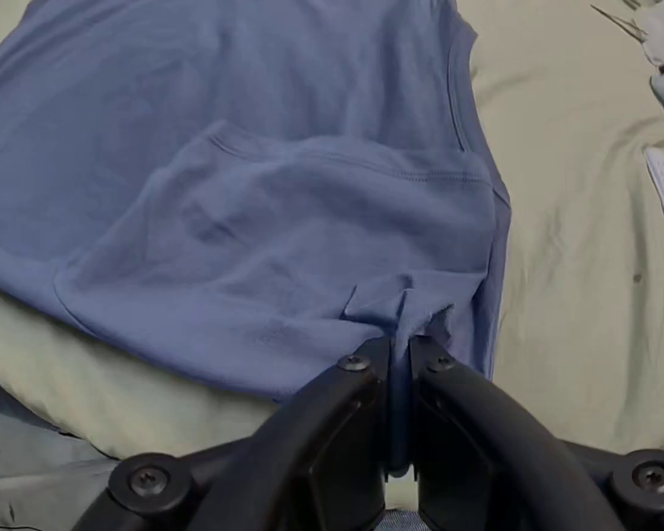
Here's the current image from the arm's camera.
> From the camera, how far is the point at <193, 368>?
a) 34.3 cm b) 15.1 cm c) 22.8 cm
b) 15.1 cm
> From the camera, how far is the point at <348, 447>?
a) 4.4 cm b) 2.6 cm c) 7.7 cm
c) 7.7 cm
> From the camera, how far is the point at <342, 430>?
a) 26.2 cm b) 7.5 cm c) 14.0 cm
b) 7.5 cm
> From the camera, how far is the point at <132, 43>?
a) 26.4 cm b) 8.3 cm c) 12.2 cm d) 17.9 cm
a) 26.4 cm
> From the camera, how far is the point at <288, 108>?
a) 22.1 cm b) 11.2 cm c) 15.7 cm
a) 22.1 cm
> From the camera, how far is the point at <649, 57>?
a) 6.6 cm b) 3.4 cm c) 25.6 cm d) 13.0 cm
c) 25.6 cm
